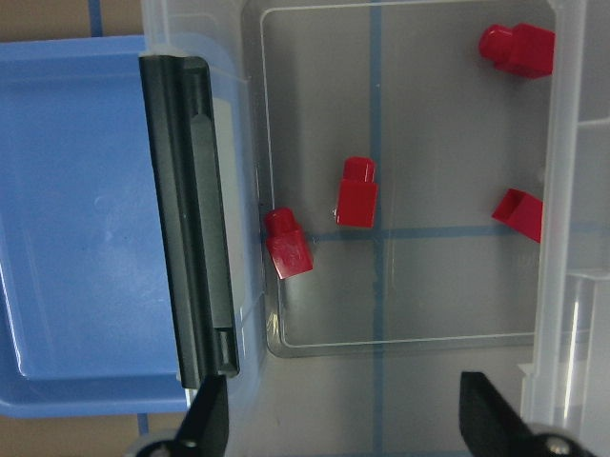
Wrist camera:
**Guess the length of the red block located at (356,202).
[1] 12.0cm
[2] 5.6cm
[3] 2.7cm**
2

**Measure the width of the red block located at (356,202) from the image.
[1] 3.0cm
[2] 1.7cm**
1

